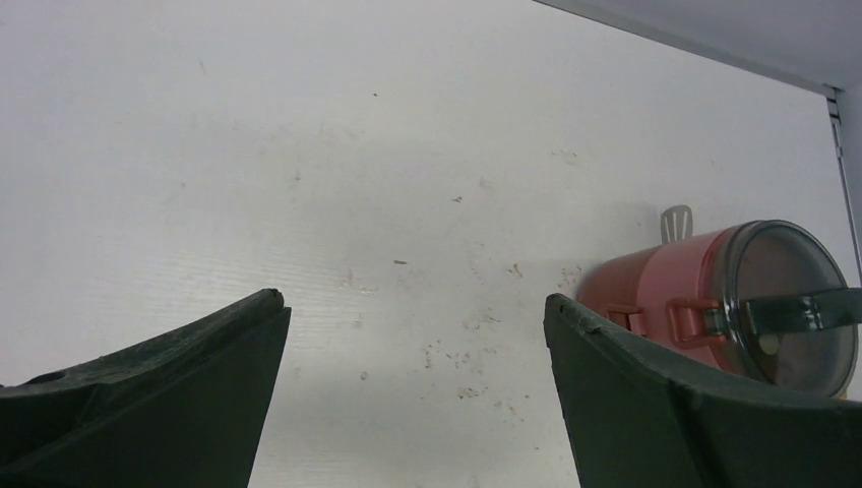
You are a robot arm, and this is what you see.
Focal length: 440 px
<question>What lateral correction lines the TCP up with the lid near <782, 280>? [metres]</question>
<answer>0.276 metres to the right.</answer>
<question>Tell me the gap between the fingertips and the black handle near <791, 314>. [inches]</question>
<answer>11.8 inches.</answer>
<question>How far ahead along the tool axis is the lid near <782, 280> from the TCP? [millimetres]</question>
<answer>116 millimetres.</answer>
